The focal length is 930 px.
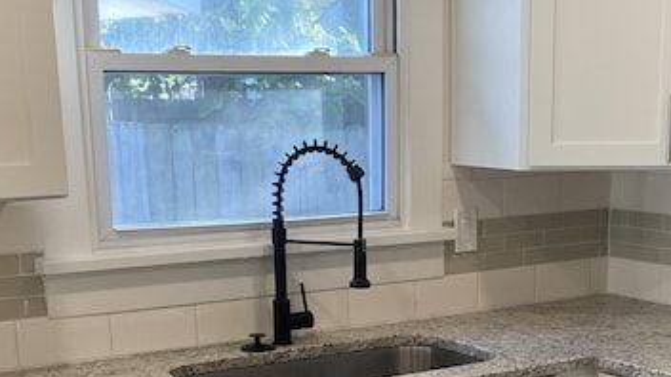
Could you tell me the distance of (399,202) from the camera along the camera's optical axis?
2.57 meters

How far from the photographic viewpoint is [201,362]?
2185 millimetres

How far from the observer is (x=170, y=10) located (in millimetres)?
2304

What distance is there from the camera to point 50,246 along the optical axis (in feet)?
7.08

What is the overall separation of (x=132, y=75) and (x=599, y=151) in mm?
1163

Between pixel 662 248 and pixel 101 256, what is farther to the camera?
pixel 662 248

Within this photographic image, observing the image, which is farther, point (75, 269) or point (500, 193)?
point (500, 193)

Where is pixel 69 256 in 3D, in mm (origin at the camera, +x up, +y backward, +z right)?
(-156, -2178, -606)

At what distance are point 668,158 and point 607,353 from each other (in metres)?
0.53

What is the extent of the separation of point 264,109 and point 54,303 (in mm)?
698

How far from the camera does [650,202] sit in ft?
9.04

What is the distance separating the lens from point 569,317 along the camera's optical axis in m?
2.57

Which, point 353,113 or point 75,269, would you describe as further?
point 353,113

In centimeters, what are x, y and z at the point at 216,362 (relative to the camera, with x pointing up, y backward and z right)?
(-41, -220, -28)

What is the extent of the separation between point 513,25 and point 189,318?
1088 millimetres

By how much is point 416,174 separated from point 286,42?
503mm

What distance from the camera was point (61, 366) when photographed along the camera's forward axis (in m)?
2.17

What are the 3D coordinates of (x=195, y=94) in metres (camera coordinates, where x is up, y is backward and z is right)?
(0.23, -2.34, -0.34)

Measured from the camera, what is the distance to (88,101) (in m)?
2.18

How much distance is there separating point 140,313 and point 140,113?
0.48m

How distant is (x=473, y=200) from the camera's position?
265cm
